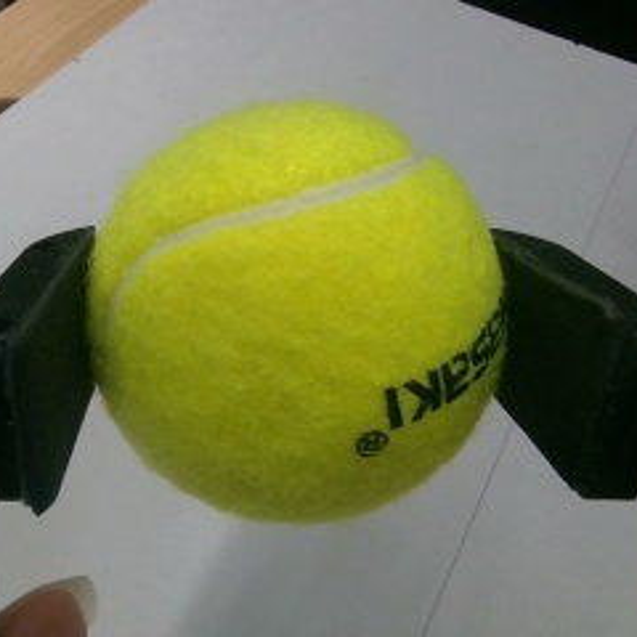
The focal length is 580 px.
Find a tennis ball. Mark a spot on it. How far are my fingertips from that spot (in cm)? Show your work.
Where the fingertips would meet: pixel (276, 293), depth ≈ 10.8 cm
Tennis ball: pixel (295, 325), depth ≈ 7.8 cm
Ahead = object depth − fingertip depth = 7.8 − 10.8 = -3.0 cm
Right of the fingertips ≈ 0.1 cm
Down from the fingertips ≈ 0.6 cm
Distance = √(ahead² + right² + down²) = √((-3.0)² + 0.1² + 0.6²) = 3.1 cm
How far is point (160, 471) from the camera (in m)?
0.10
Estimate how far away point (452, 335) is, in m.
0.08
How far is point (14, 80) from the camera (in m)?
0.37
